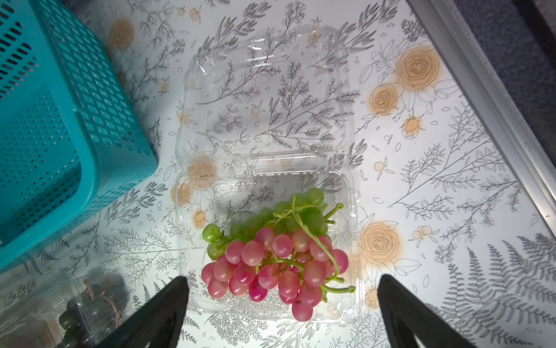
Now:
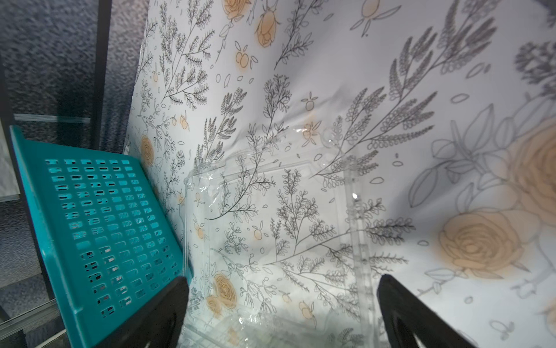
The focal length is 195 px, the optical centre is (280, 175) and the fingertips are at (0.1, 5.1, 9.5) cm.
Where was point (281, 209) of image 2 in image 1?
[281, 90]
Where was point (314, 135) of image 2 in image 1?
[315, 42]
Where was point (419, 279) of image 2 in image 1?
[358, 122]
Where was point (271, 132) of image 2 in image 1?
[285, 36]
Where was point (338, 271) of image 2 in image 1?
[315, 127]
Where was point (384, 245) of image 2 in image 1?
[344, 106]
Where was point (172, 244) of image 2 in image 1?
[138, 132]
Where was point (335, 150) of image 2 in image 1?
[326, 52]
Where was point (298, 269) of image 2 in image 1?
[286, 133]
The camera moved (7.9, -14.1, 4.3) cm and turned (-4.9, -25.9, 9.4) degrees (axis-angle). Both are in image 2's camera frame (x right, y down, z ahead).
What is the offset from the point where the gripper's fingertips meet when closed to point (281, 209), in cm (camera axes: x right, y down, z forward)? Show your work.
Match in image 1: (281, 90)
Lens distortion: small
With the camera's turn undone = (281, 90) rotated by (4.9, 25.9, -9.4) degrees = (359, 53)
Parallax in y = 53 - 209 = -156 px
Pixels from centre = 53 - 175 = -122 px
Depth = (focal length * move down - pixels from centre * move ahead) / parallax = (195 * (-14.1) - (-122) * 4.3) / (-156) = (-2749.5 - (-524.6)) / (-156) = -2224.9 / (-156) = 14.3 cm
Right of the camera ≈ 0.1 cm
Down from the camera ≈ 2.3 cm
Offset = (right, down, depth) - fingertips = (0.1, 2.3, 14.3) - (0.1, 5.1, 9.5) = (0.0, -2.8, 4.8) cm
If I closed now, would that point be between the fingertips? no
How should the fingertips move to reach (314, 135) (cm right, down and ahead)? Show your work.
Match in image 1: (315, 42)
Lens distortion: small
With the camera's turn undone = (315, 42) rotated by (4.9, 25.9, -9.4) degrees = (396, -27)
Parallax in y = -27 - 135 = -162 px
Pixels from centre = -27 - 175 = -202 px
Depth = (focal length * move down - pixels from centre * move ahead) / parallax = (195 * (-14.1) - (-202) * 4.3) / (-162) = (-2749.5 - (-868.6)) / (-162) = -1880.9 / (-162) = 11.6 cm
Right of the camera ≈ 2.0 cm
Down from the camera ≈ -2.2 cm
Offset = (right, down, depth) - fingertips = (2.0, -2.2, 11.6) - (0.1, 5.1, 9.5) = (1.9, -7.3, 2.1) cm
If I closed now, would that point be between the fingertips? no
